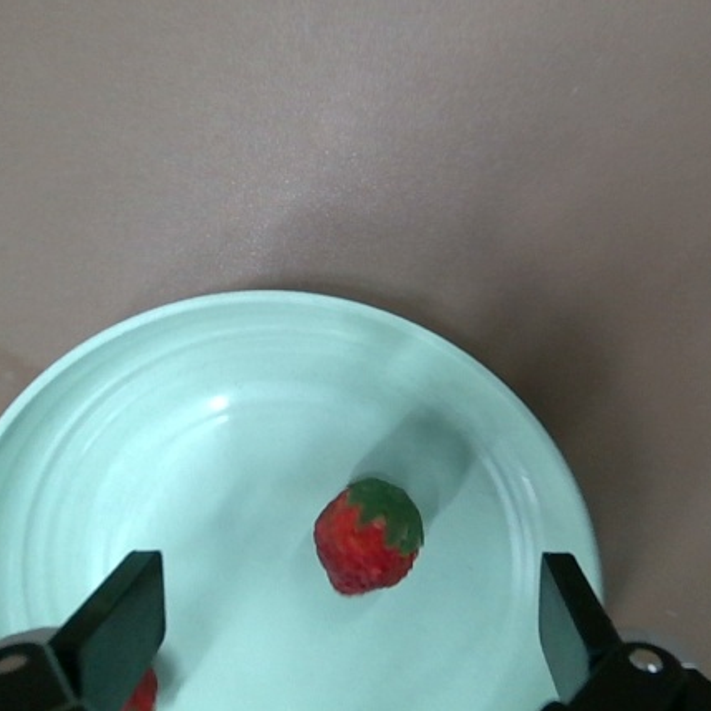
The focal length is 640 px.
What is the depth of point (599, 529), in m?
0.217
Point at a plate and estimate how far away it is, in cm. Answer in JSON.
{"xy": [191, 449], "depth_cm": 20.7}
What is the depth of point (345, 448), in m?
0.208
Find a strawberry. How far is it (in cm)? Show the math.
Position in the image: (368, 536)
Endpoints: (347, 487), (392, 585)
Apparent span = √((392 − 347)² + (585 − 487)²) = 108 px
True span ≈ 3.1 cm
Distance = focal length × true span / apparent span = 640 × 3.1 / 108 = 18.4 cm
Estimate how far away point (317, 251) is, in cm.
20.5
